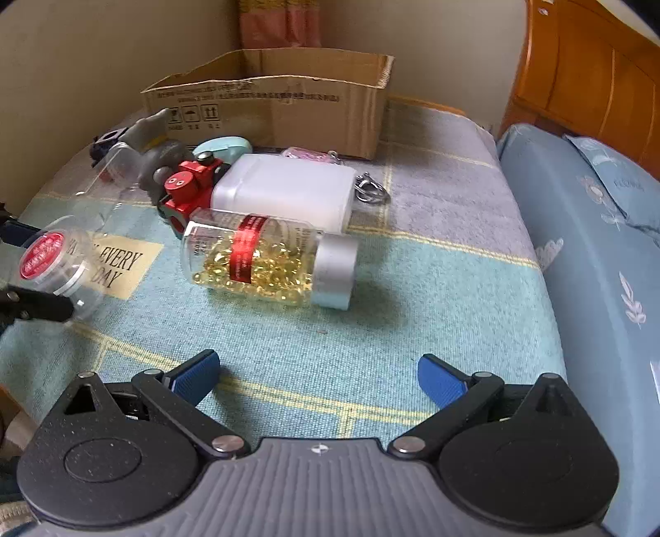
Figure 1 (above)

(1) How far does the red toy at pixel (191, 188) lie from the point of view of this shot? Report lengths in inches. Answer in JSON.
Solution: {"estimate_in": 7.0}
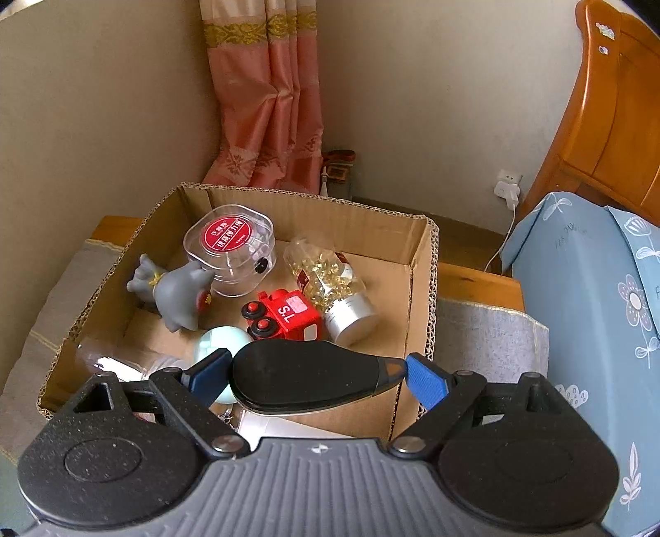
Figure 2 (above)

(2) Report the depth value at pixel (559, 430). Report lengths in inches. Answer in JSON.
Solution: {"estimate_in": 1.9}
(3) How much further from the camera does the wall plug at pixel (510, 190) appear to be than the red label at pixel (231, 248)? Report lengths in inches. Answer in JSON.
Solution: {"estimate_in": 23.3}
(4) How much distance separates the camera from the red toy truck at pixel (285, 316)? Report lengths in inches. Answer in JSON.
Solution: {"estimate_in": 8.7}
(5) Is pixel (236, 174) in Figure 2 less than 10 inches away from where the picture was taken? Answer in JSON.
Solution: {"estimate": false}
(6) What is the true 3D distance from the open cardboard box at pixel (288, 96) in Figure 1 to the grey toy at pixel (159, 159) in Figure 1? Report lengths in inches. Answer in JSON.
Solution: {"estimate_in": 4.9}
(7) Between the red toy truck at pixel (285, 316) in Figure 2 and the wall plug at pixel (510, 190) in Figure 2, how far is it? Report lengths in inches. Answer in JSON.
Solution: {"estimate_in": 37.9}
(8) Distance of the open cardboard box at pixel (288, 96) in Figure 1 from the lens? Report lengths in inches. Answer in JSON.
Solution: {"estimate_in": 9.3}
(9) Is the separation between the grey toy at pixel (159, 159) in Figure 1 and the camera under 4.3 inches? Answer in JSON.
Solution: {"estimate": false}
